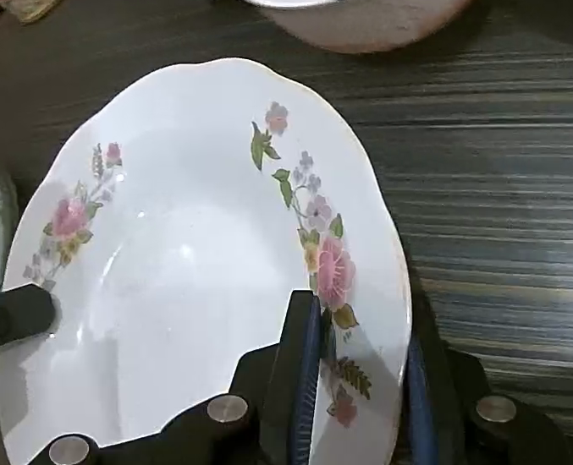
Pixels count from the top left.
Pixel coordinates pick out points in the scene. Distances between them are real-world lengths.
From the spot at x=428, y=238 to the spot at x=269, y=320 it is 2.7 inches.
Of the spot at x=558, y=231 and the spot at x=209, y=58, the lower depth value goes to the spot at x=558, y=231.
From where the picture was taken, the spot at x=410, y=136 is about 7.9 inches away.
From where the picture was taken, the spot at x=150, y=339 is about 6.9 inches away.
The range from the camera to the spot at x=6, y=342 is 7.0 inches.
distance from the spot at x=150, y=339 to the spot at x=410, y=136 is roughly 4.9 inches
